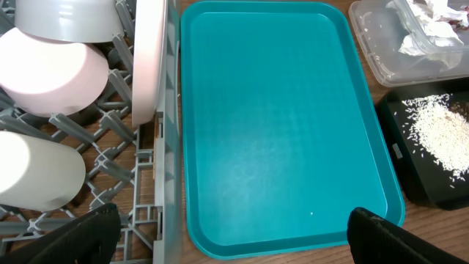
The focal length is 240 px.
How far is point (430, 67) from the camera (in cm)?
43.1
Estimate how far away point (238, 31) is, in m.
0.418
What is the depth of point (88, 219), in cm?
7.6
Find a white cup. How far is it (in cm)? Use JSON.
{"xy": [42, 171], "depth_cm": 22.0}
